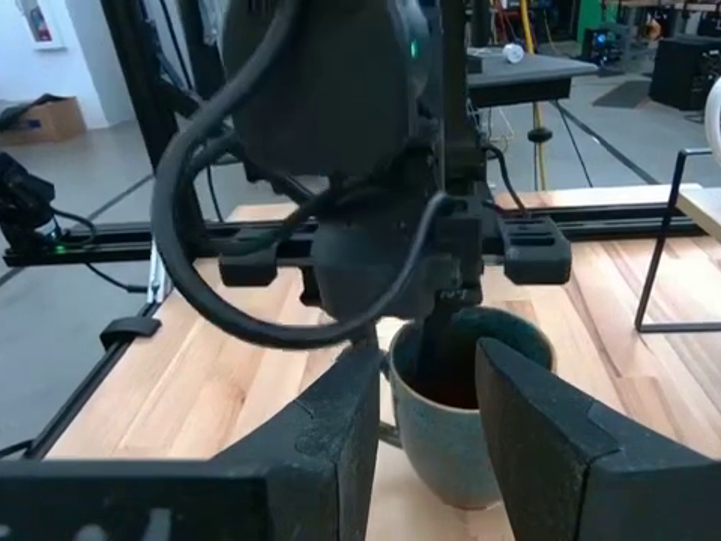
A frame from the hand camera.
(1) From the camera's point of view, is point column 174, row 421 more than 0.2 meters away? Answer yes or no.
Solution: Yes
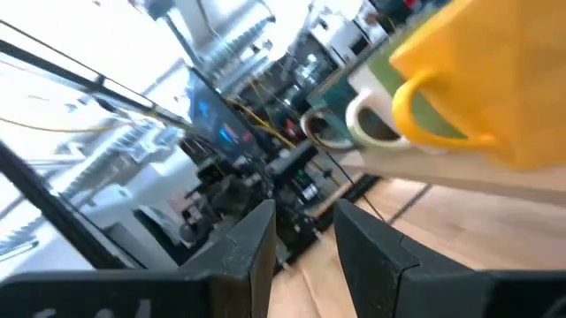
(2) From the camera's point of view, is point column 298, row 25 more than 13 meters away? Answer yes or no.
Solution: No
